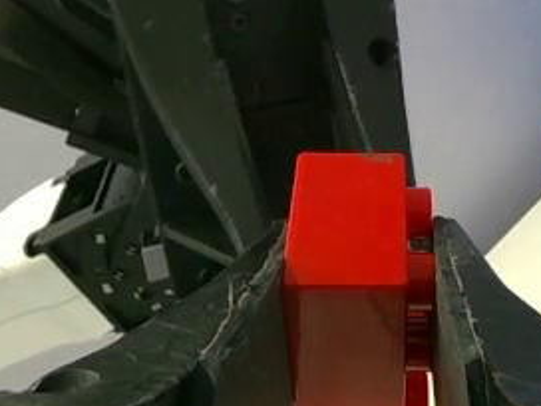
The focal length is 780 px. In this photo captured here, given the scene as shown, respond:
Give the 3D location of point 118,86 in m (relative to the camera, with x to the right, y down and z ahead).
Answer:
(-0.054, -0.042, 0.290)

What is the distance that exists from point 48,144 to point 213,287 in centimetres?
57.3

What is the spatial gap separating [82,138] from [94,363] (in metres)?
0.23

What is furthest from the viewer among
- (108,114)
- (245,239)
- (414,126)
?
(414,126)

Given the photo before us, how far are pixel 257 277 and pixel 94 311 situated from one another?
242 mm

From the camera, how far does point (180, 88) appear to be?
18.7cm

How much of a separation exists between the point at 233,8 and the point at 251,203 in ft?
0.20

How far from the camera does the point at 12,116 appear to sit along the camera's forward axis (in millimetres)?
643

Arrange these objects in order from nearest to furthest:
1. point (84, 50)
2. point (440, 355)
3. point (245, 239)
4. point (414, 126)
point (440, 355), point (245, 239), point (84, 50), point (414, 126)

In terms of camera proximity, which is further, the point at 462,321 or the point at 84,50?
the point at 84,50

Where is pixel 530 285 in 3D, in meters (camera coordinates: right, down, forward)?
(0.218, 0.070, 0.640)

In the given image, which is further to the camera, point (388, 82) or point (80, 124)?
point (80, 124)

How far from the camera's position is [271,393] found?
11.5 centimetres

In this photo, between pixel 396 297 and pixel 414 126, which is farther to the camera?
pixel 414 126

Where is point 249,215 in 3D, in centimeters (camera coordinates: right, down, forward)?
(-0.4, 0.3, 17.4)

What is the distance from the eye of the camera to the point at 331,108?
0.22 meters

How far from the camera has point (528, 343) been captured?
0.279 feet

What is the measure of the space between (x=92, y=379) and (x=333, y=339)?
0.06 m

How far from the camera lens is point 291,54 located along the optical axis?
0.21 metres

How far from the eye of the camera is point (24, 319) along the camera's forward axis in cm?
35.3

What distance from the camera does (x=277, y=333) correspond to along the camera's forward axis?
0.12 m

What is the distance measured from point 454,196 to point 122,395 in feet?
2.25

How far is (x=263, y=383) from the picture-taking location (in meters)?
0.11
